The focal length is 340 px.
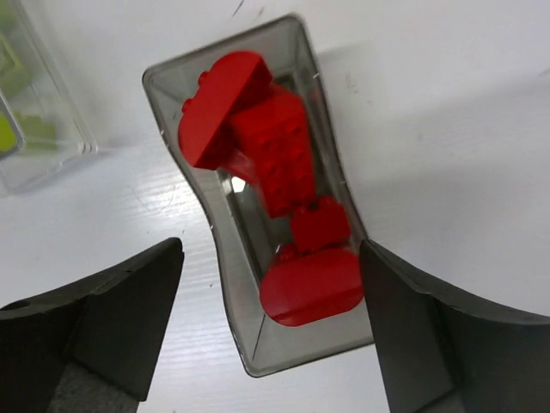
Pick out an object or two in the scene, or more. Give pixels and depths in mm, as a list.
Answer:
- smoky grey tray (245, 237): 225 mm

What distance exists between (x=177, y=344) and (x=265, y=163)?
0.151 meters

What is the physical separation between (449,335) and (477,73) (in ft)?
0.643

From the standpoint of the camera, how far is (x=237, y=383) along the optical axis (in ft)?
0.775

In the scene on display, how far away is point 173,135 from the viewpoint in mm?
162

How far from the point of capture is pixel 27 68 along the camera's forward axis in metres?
0.222

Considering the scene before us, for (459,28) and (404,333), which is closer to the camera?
(404,333)

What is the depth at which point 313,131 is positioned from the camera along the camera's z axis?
21.5cm

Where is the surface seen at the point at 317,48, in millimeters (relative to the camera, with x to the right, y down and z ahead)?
(22, -98, 212)

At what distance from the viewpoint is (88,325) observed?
81 millimetres

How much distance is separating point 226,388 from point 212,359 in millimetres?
24

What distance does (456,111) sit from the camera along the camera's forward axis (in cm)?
21.1

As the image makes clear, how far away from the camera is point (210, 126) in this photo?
0.161 metres

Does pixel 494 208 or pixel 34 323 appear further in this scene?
pixel 494 208

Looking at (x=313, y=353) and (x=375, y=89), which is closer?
(x=313, y=353)

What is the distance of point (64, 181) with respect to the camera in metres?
0.230

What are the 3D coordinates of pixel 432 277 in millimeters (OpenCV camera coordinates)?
(45, 22, 100)

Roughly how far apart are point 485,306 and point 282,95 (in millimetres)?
131
